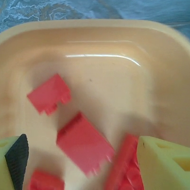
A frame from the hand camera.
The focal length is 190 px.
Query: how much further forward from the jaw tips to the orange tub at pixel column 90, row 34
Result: 2.9 in
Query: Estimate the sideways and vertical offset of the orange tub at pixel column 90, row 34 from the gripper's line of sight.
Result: 0.3 in to the right, 1.6 in up
